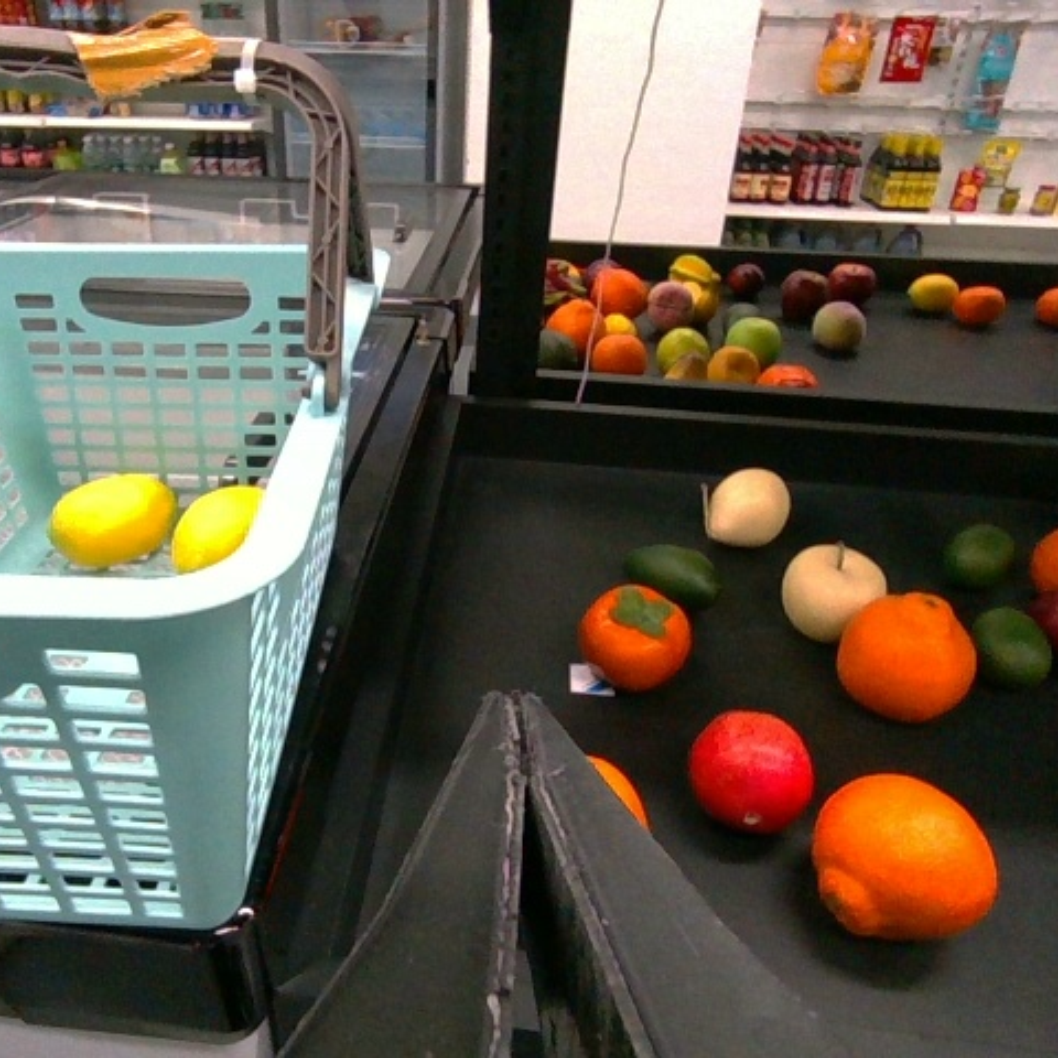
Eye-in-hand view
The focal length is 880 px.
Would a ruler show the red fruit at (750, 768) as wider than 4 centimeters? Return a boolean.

true

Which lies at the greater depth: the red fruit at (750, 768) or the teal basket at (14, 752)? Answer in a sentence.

The red fruit is deeper.

